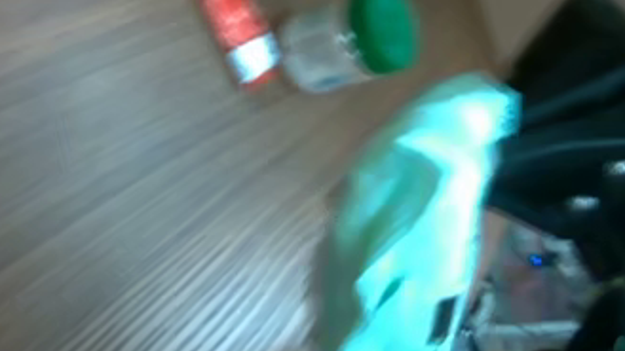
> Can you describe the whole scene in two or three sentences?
A blurry view shows a brown, wood-like surface with a red item bearing a pale label and a clear container with a green top near the upper edge. A shiny, pale turquoise item that looks like a packet is in the foreground, next to black gripper parts on the right. Some indistinct clutter is visible at the lower right.
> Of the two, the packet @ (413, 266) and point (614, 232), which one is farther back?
point (614, 232)
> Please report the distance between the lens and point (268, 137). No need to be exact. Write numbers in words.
forty-three centimetres
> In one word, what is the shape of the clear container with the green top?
Cylindrical
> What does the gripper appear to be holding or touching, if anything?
It appears to be holding a shiny, pale turquoise item that looks like a packet.
